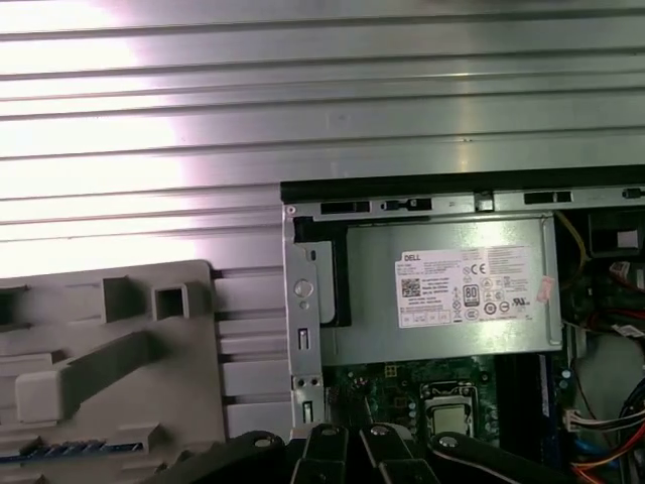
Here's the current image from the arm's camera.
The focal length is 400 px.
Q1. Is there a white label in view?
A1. Yes, there is a white printed label on a metal box inside the computer.

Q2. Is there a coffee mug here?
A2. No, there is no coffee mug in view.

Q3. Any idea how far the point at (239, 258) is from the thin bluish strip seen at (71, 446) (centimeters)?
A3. 22.5 cm

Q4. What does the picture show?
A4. An opened desktop computer and a grey molded fixture sit on a ribbed metal surface, with a dark gripper at the bottom edge.

